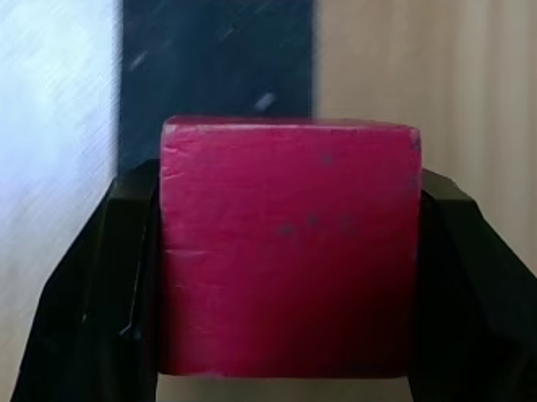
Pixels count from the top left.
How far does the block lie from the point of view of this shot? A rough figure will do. about 10 centimeters
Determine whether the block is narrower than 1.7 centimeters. nope
